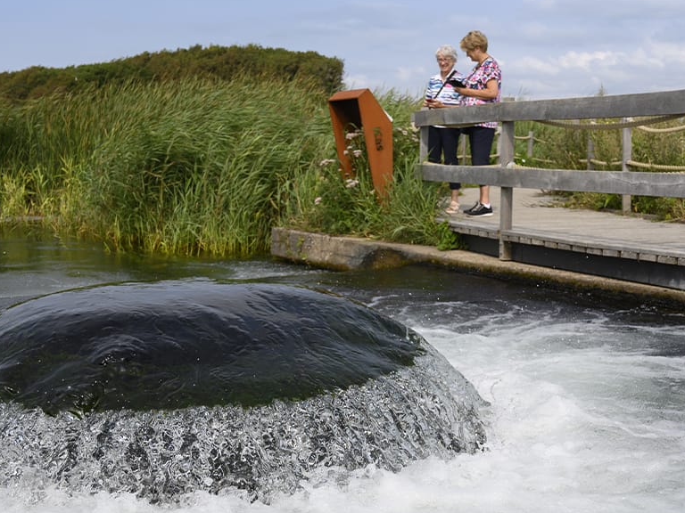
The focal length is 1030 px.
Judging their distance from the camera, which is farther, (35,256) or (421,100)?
(421,100)

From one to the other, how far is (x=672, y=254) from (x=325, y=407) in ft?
13.2

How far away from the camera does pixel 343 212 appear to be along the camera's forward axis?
33.8 feet

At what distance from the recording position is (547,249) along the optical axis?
8476 millimetres

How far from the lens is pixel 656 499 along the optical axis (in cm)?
376

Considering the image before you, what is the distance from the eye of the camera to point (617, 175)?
7594 mm

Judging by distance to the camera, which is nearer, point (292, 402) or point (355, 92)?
point (292, 402)

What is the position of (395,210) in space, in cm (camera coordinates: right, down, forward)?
(52, -44, 994)

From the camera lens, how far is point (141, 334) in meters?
4.21

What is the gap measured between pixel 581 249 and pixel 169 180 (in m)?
5.71

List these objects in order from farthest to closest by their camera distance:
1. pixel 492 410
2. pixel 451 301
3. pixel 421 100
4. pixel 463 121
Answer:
pixel 421 100
pixel 463 121
pixel 451 301
pixel 492 410

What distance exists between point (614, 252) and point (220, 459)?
4.59 meters

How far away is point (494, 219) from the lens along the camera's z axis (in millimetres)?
9816

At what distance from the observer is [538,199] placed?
12855mm

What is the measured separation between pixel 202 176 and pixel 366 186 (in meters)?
2.22

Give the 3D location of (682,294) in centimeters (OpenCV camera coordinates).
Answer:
(241, 27, 716)

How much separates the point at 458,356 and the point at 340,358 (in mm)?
1775

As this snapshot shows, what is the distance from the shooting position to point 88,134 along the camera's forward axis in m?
15.9

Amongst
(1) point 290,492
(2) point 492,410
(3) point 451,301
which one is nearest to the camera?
(1) point 290,492

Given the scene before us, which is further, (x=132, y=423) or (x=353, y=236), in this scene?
(x=353, y=236)

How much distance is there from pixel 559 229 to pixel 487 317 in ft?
7.31

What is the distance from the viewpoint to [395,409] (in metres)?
4.17

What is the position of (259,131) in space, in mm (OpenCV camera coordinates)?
(-940, -1432, 11816)
